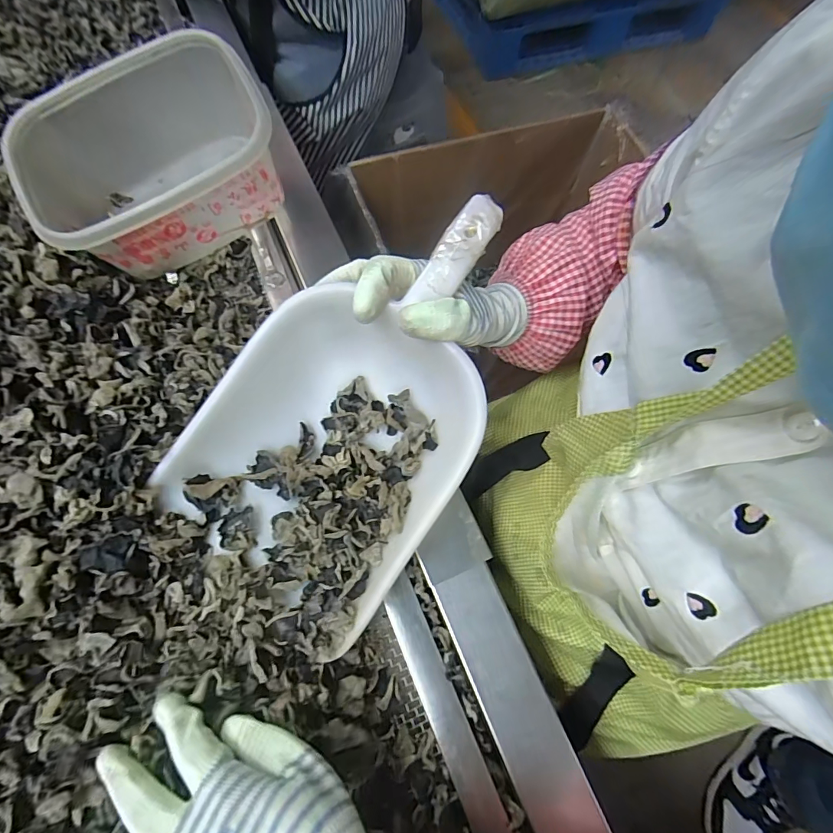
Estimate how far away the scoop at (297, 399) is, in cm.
30.4
